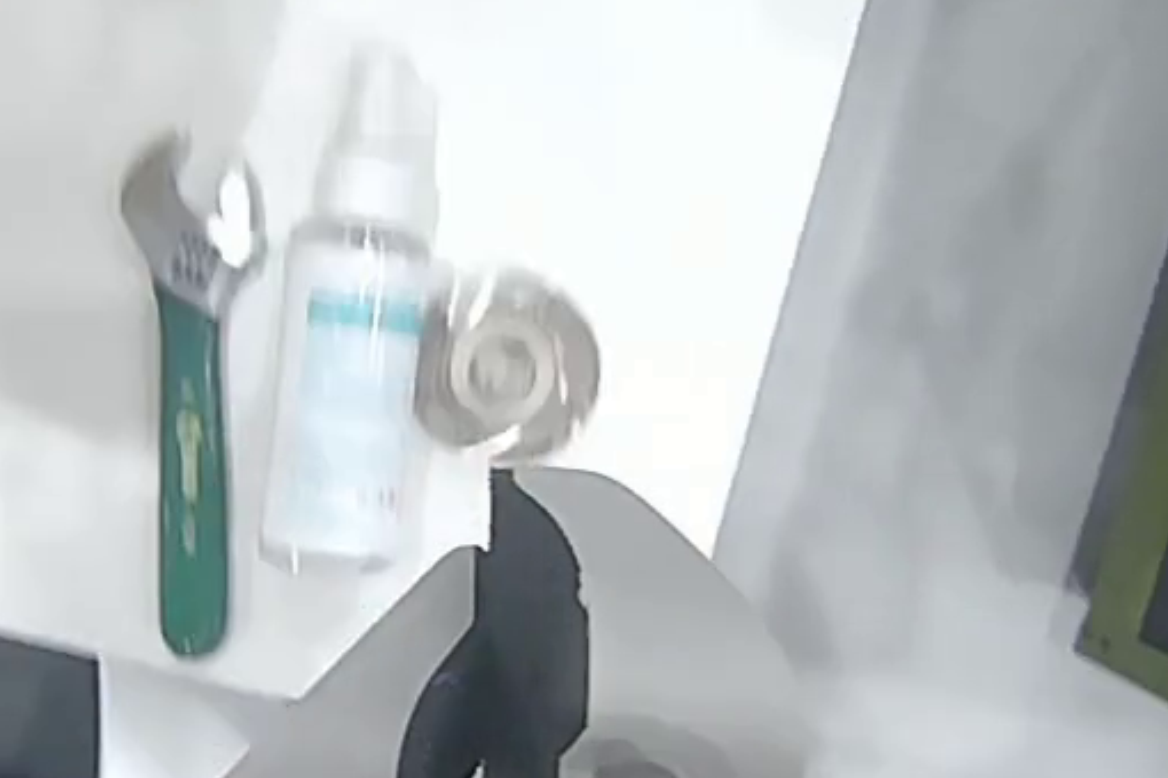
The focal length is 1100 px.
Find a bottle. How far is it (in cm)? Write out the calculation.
Position in the image: (344, 433)
Opposite edges: (332, 563), (378, 47)
Apparent span = √((378 − 332)² + (563 − 47)²) = 518 px
Actual span ≈ 14.9 cm
Depth = focal length × actual span ÷ apparent span = 1100 × 14.9 ÷ 518 = 31.6 cm
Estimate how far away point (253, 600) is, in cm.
34.7
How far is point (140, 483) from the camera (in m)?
0.342
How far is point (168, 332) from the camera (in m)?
0.328
